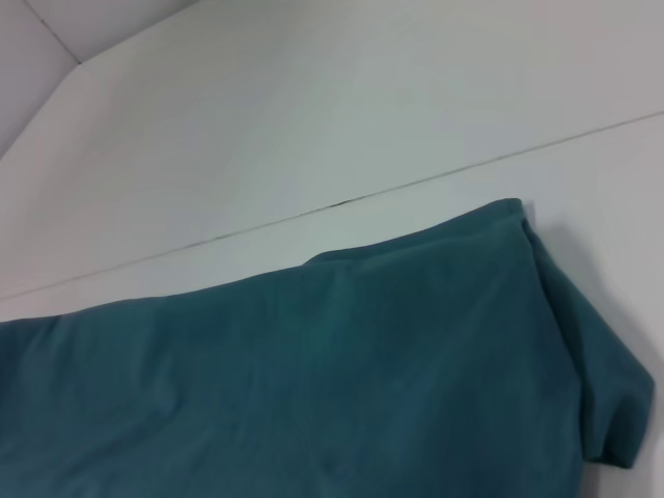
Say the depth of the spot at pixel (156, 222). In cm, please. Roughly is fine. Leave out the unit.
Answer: 57
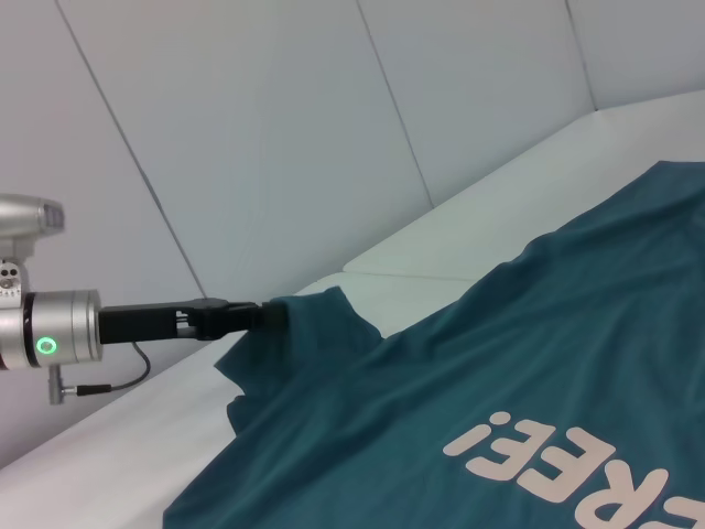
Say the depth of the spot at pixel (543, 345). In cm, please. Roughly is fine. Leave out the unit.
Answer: 50
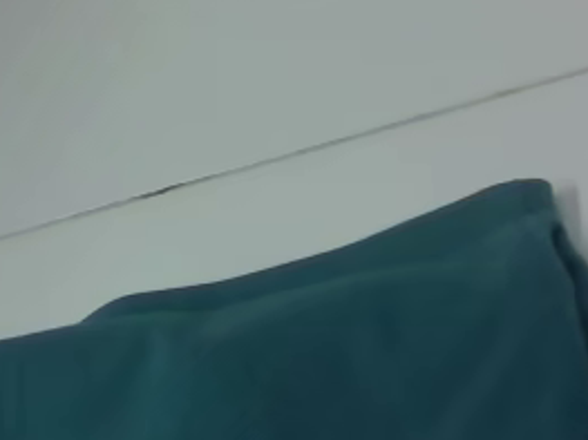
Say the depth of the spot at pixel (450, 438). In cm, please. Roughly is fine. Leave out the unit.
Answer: 29
